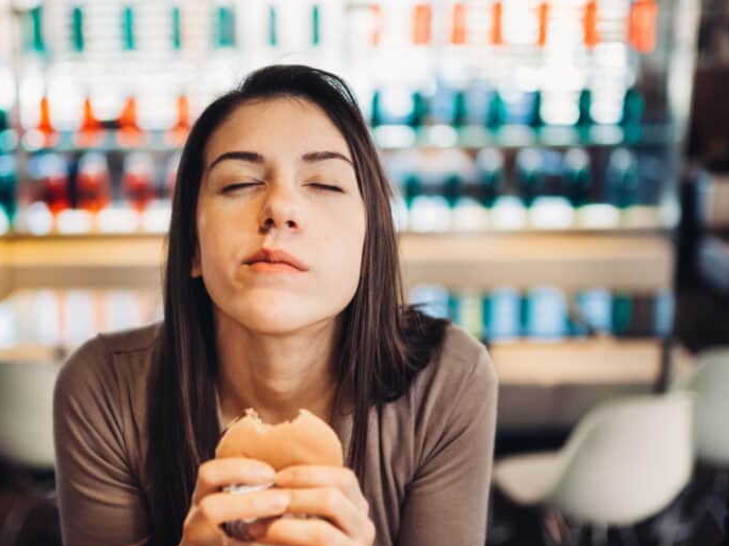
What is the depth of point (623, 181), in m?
4.773
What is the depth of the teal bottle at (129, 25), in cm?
449.2
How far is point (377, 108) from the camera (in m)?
4.527
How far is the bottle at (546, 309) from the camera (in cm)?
332.0
